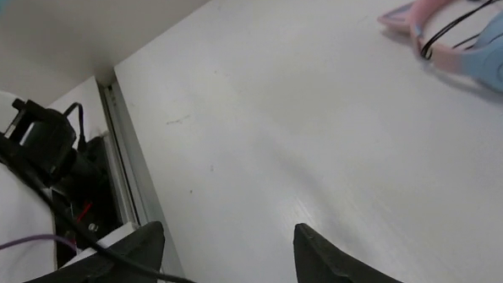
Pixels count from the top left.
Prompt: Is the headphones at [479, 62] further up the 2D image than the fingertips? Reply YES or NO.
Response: YES

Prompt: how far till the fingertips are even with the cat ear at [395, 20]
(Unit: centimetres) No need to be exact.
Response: 34 cm

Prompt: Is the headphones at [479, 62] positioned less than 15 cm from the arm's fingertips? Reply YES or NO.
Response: NO

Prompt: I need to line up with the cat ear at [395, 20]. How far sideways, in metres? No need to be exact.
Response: 0.20 m right

